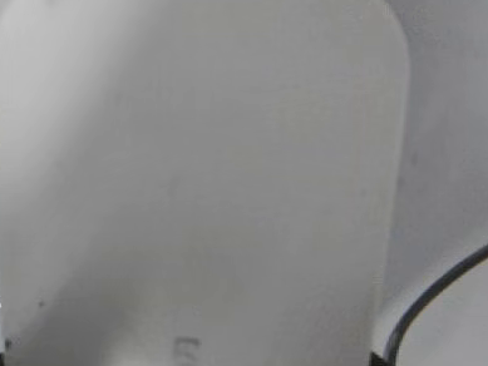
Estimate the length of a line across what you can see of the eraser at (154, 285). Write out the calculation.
Physical size ≈ 5.9 cm
Edges: (0, 285), (380, 285)
Size in pixels = 380 − 0 = 380 px
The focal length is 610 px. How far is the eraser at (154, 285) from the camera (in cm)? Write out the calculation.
Depth = focal length × physical size ÷ size in pixels = 610 × 5.9 ÷ 380 = 9.5 cm
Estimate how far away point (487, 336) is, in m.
0.156
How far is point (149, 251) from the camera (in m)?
0.093
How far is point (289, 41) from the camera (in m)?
0.086
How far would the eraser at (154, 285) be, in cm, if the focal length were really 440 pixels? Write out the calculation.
Depth = focal length × physical size ÷ size in pixels = 440 × 5.9 ÷ 380 = 6.8 cm
